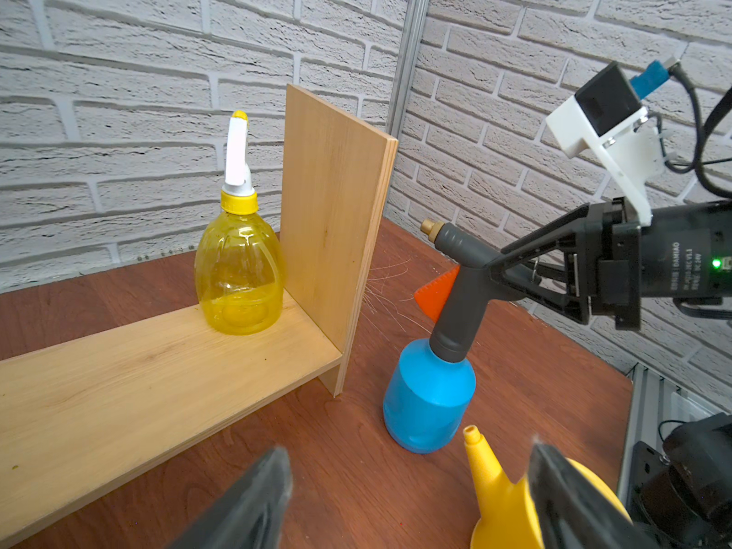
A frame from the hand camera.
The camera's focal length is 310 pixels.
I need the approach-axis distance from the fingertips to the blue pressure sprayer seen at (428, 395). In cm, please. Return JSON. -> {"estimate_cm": 16.8}
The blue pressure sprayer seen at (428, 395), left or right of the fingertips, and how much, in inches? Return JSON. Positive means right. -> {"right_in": 0.7}
